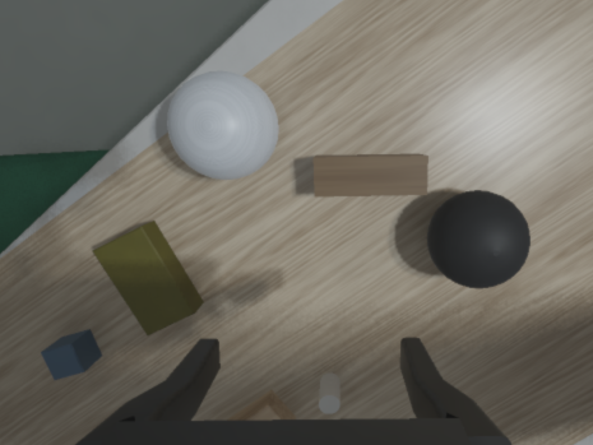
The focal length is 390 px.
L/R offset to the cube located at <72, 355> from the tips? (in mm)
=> Roughly 184 millimetres to the left.
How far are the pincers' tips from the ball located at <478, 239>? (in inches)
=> 5.0 inches away.
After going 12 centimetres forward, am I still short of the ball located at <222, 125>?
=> No
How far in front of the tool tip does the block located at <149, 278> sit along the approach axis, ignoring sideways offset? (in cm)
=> 12.3 centimetres more.
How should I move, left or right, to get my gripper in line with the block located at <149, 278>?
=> Left, that's it.
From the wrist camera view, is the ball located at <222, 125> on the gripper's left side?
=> Yes
